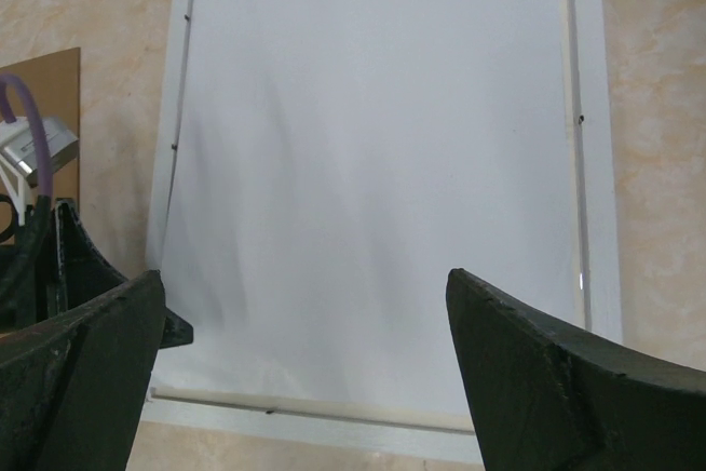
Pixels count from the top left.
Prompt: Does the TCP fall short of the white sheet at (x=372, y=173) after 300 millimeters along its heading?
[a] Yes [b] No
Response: [b] No

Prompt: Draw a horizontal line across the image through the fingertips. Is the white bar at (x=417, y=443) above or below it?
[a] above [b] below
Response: [b] below

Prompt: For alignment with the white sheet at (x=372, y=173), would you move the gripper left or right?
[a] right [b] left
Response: [a] right

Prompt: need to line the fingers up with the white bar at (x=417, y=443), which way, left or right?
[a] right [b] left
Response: [a] right

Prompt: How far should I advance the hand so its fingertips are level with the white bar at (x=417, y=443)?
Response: 0.006 meters

